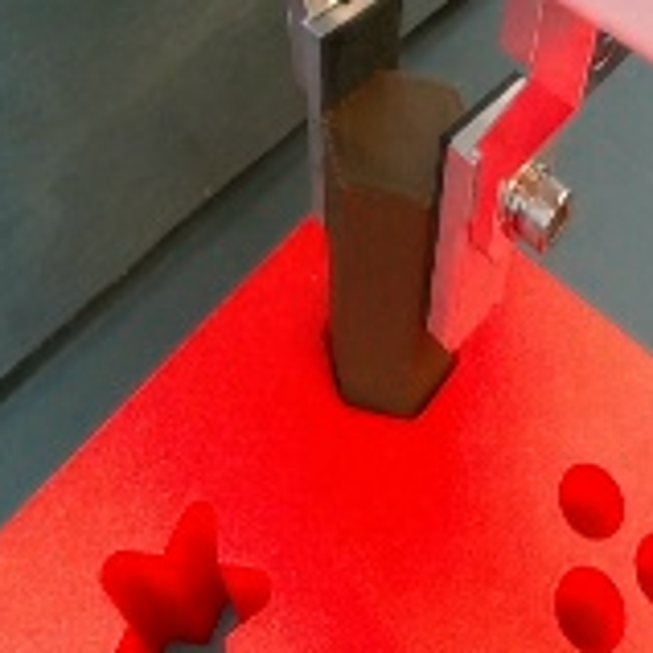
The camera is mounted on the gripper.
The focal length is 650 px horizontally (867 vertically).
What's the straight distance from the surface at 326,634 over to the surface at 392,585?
0.016 m
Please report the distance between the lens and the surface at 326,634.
0.134 m
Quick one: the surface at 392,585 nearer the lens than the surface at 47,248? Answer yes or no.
yes
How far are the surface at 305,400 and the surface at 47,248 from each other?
0.119 m
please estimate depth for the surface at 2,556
0.147 m
